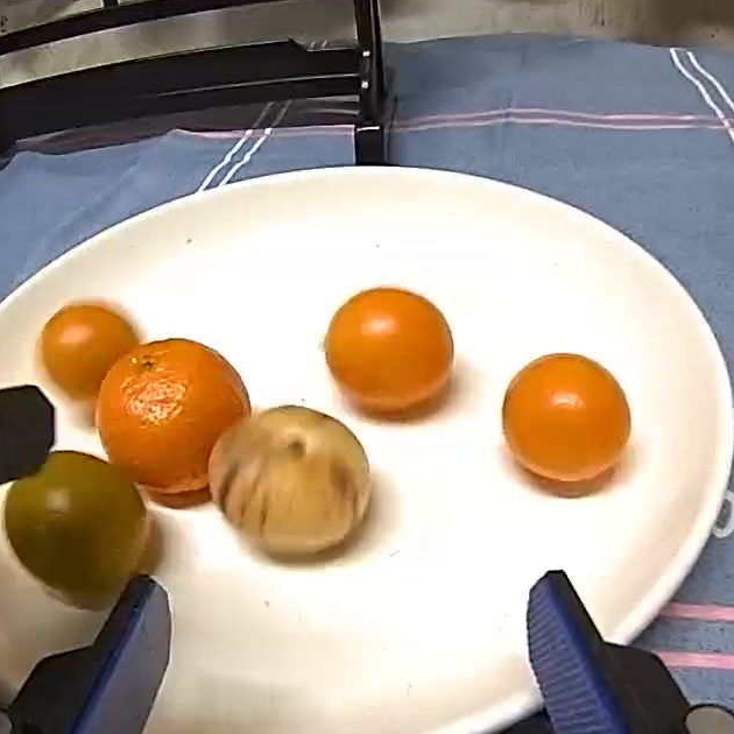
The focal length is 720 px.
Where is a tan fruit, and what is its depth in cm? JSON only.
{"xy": [288, 477], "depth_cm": 17.1}
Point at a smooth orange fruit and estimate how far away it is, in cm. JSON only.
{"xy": [392, 340], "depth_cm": 20.5}
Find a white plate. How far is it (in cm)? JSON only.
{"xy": [385, 655], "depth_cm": 16.4}
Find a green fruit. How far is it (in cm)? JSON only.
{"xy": [73, 519], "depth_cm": 16.5}
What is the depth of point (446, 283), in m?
0.269
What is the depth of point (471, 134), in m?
0.392
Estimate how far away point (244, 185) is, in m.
0.300
